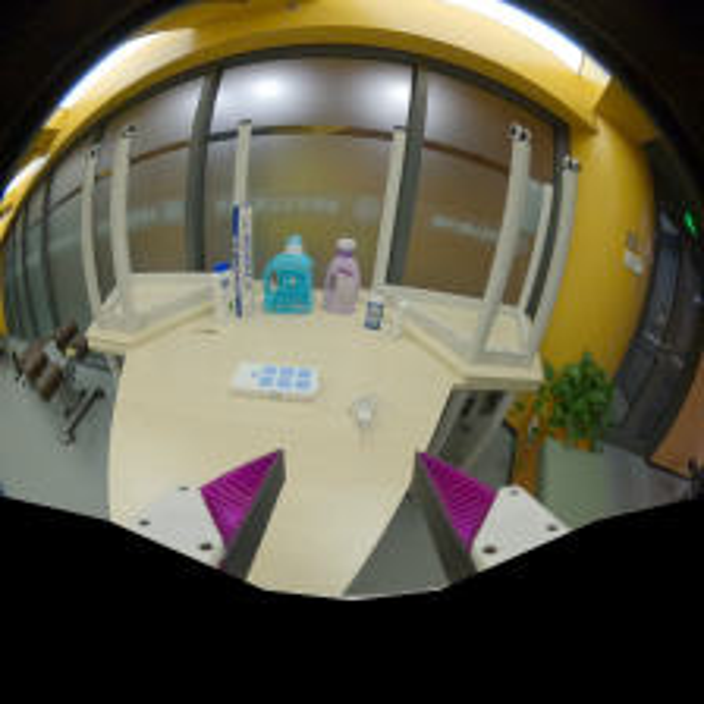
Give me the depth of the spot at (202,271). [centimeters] 122.8 centimeters.
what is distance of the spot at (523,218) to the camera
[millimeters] 1081 millimeters.
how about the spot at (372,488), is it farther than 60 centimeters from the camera No.
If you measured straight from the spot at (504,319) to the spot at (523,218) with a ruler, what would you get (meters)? 0.554 meters.
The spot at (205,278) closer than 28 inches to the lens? No.
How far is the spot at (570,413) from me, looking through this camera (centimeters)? 90.8 centimeters.
